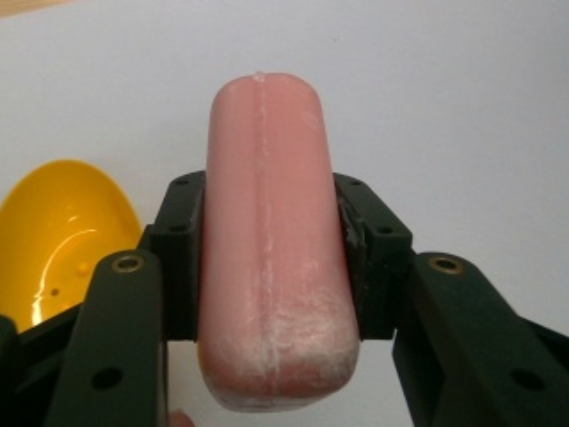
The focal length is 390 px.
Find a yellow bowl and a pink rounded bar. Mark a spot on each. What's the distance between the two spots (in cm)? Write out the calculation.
Yellow bowl: at (66, 221), depth ~ 19.6 cm
Pink rounded bar: at (278, 326), depth ~ 7.4 cm
Offset in the image plane ~ 9.7 cm
Depth offset = 19.6 - 7.4 = 12.2 cm
Straight-line distance = sqrt(offset in the image plane**2 + depth offset**2) = sqrt(9.7**2 + 12.2**2) = 15.6 cm
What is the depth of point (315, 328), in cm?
7.4
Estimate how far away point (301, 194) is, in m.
0.088
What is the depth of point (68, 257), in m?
0.196
